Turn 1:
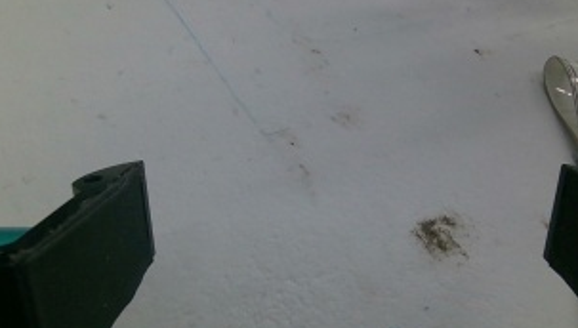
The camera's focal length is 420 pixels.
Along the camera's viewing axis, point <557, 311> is 16.1 cm out.
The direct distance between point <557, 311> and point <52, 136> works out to 22.1 cm.
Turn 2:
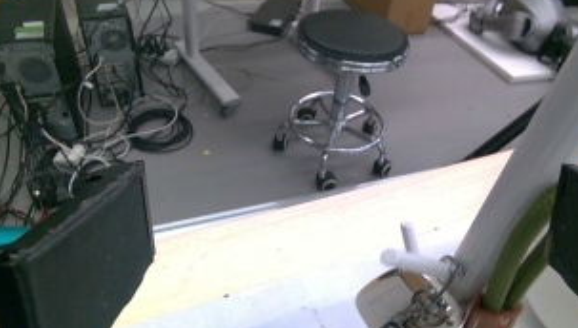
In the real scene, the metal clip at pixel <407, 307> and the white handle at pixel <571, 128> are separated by 11.8 cm, point to point.
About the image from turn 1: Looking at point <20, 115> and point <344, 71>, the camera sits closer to point <20, 115>.
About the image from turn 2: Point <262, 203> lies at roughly 125.3 cm from the camera.
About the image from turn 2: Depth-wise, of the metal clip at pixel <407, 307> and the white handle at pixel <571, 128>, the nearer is the white handle.
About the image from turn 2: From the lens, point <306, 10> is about 190.1 cm away.
